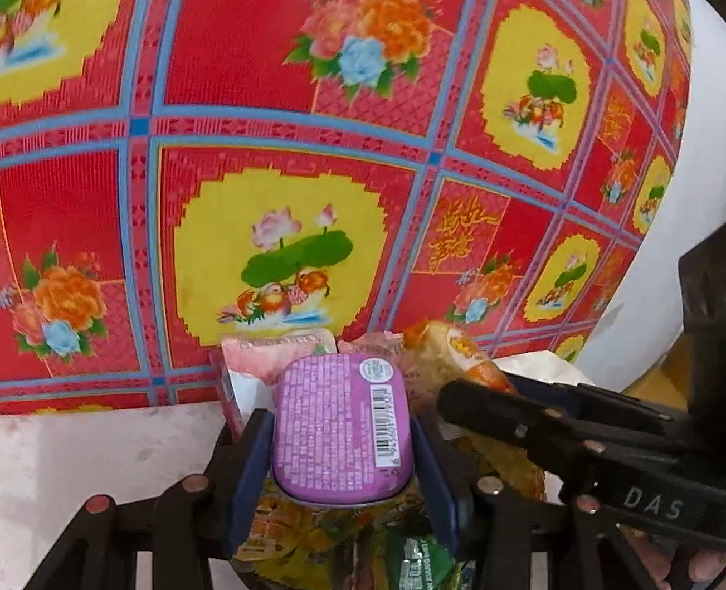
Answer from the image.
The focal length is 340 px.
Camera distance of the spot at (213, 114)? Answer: About 11.7 centimeters
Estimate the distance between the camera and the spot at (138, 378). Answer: About 16.8 centimeters
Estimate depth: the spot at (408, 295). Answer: About 22.8 centimeters
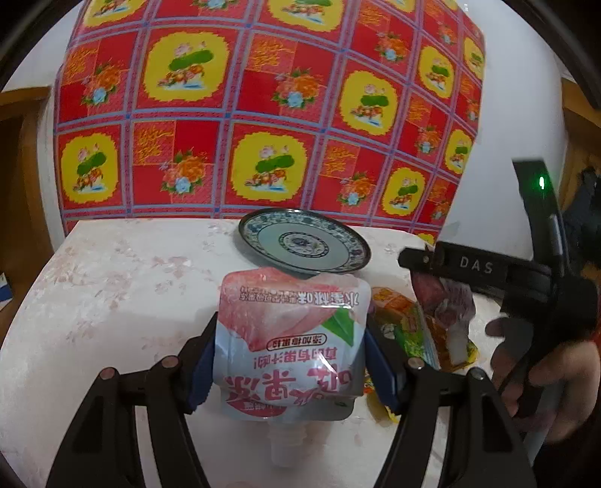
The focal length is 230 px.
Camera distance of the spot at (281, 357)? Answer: About 9.3 centimeters
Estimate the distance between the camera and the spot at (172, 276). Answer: About 20.4 centimeters
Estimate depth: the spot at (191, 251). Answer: About 24.6 centimeters
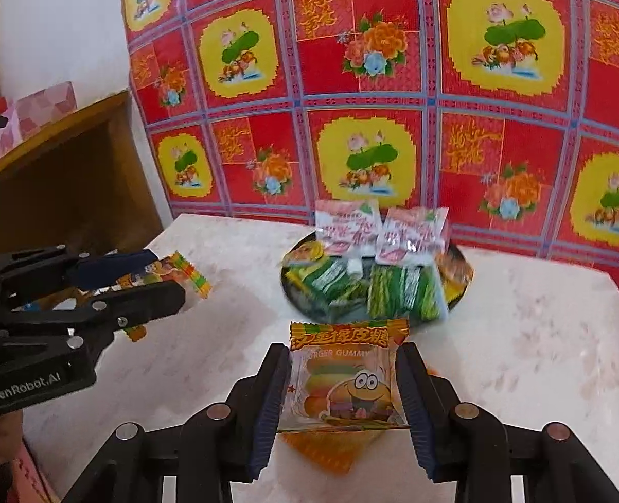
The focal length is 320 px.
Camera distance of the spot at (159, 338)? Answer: About 27.5 centimeters
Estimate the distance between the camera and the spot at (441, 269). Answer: About 24.8 centimeters
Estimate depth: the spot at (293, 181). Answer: About 39.8 centimeters
